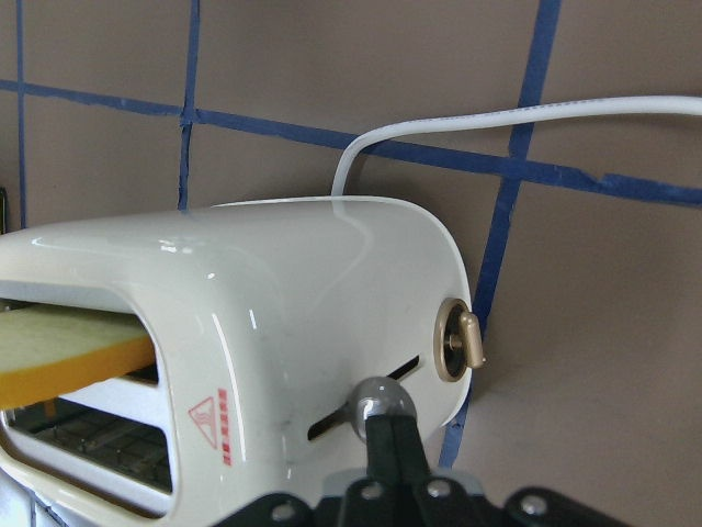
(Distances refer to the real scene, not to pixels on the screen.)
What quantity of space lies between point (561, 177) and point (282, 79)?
18.2 centimetres

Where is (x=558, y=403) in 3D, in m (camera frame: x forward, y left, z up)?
(0.260, -0.105, -0.071)

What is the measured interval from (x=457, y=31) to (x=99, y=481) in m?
0.268

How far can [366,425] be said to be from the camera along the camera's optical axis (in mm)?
151

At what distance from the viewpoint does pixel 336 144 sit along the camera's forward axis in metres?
0.310

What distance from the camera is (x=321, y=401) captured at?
16.0 centimetres

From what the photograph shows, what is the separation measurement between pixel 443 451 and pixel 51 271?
0.227 meters

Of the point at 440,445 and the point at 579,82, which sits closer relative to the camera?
the point at 579,82

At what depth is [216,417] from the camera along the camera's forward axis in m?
0.156

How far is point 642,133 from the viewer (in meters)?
0.224

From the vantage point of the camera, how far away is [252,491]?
0.500ft

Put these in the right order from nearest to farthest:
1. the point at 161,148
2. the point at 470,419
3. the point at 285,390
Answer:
1. the point at 285,390
2. the point at 470,419
3. the point at 161,148

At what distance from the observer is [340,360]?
0.170 metres

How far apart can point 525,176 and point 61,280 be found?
211 mm

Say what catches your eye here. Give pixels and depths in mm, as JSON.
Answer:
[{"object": "round dial", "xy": [457, 340], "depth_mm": 236}, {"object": "silver lever knob", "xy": [380, 399], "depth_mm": 163}]

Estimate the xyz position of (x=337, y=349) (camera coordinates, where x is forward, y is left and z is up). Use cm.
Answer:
(17.0, 0.5, -2.9)

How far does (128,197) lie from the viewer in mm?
427

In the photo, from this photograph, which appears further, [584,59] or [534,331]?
[534,331]
